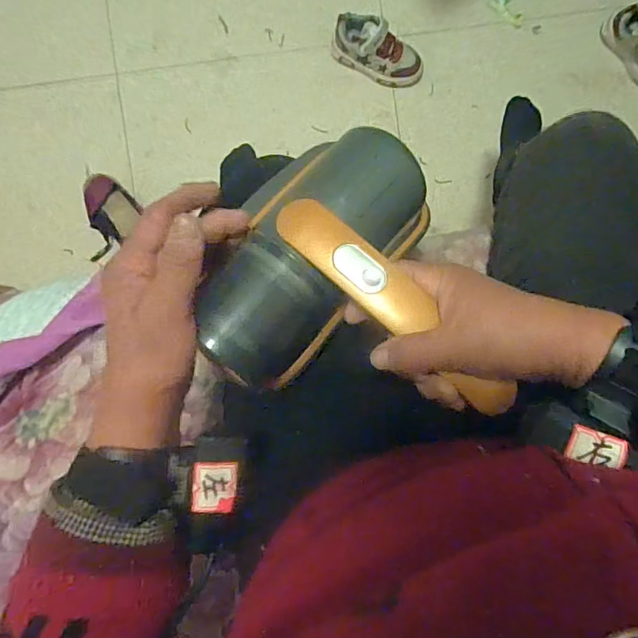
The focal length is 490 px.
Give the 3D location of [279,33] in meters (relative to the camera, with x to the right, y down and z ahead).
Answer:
(-0.086, -0.642, 1.106)

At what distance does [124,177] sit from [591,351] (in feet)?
3.551

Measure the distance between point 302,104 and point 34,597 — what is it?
1.059m

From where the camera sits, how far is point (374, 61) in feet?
3.406

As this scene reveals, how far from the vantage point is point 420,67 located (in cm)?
106.6

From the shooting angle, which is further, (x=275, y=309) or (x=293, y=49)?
(x=293, y=49)

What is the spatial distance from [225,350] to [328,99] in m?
0.948

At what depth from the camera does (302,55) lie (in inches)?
43.24

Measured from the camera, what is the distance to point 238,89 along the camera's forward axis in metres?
1.109

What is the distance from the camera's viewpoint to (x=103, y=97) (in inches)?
43.28

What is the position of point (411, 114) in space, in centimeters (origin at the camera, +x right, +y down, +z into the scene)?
(21.3, -46.3, 109.1)

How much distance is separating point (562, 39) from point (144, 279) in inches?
48.51

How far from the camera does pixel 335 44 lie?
1.067 metres

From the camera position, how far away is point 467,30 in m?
1.089

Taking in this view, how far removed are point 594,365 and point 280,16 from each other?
3.767 feet

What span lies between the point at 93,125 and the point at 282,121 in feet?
1.334

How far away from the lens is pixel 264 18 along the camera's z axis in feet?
3.638

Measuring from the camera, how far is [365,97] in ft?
3.559

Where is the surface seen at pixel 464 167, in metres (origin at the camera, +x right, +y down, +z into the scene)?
(0.338, -0.349, 1.102)

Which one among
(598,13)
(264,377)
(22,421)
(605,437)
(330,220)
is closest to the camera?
(605,437)

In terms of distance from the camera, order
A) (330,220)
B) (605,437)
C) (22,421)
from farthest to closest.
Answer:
1. (22,421)
2. (330,220)
3. (605,437)

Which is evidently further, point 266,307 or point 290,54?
point 290,54
